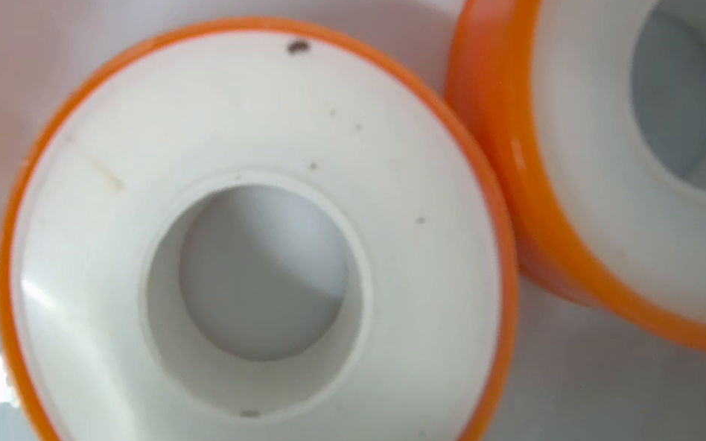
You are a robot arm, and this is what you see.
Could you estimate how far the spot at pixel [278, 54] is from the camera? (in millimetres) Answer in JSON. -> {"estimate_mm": 67}
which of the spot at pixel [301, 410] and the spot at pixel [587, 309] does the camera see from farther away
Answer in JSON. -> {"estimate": "spot at pixel [587, 309]"}
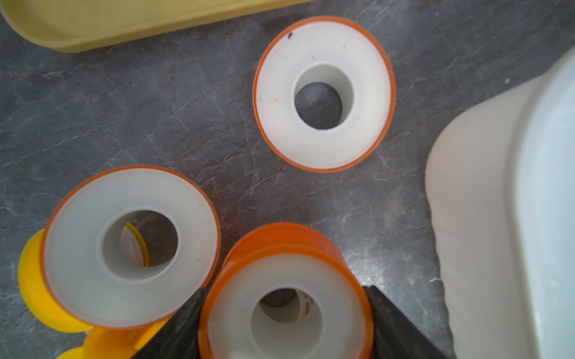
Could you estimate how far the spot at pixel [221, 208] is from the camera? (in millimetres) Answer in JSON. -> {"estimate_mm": 132}
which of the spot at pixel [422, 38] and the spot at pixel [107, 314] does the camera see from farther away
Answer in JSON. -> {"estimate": "spot at pixel [422, 38]"}
